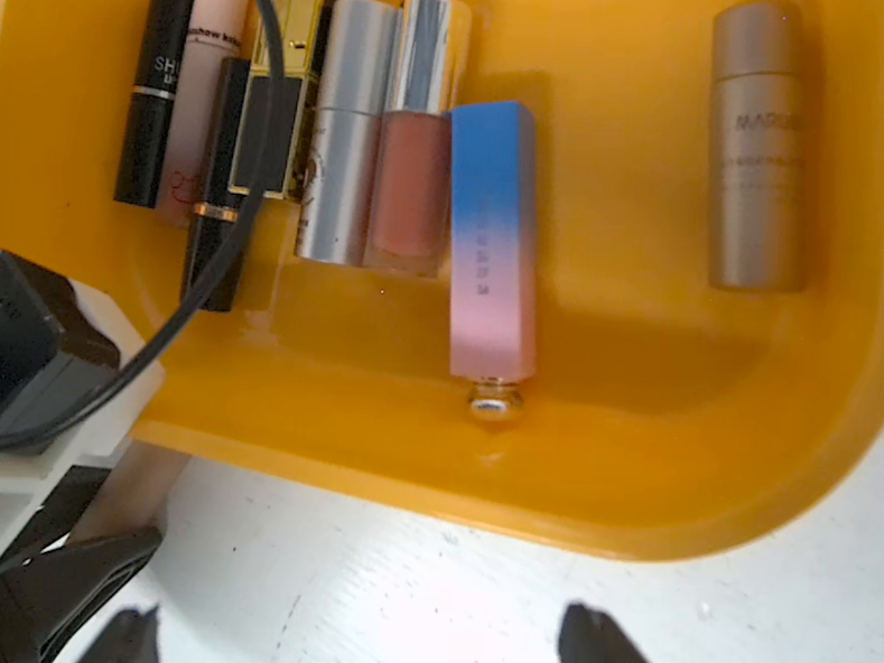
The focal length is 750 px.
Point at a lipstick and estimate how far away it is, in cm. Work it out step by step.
Position in the image: (491, 131)
Edges: (452, 261), (534, 261)
Size in the image = 534 − 452 = 82 px
True size ≈ 2.1 cm
Depth = focal length × true size / size in the image = 750 × 2.1 / 82 = 19.2 cm
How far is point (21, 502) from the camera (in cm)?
17.3
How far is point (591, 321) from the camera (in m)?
0.206
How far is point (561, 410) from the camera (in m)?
0.206
